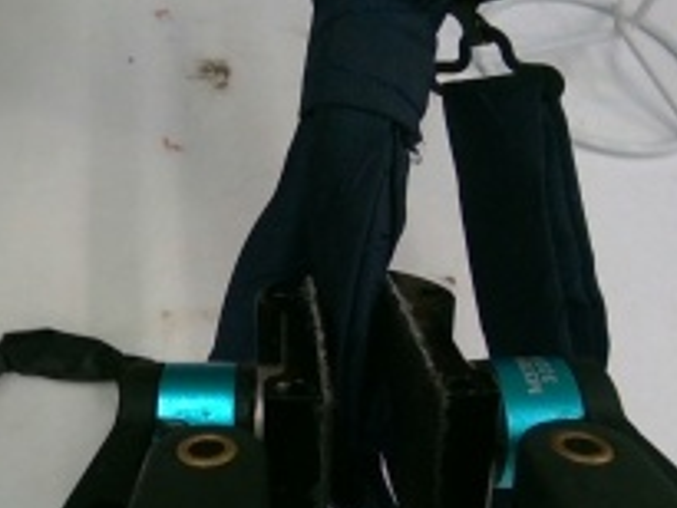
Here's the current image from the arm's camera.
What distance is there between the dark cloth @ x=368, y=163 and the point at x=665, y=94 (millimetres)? 373
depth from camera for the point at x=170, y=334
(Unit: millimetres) 264
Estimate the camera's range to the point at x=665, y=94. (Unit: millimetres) 419
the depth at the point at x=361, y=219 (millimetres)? 98
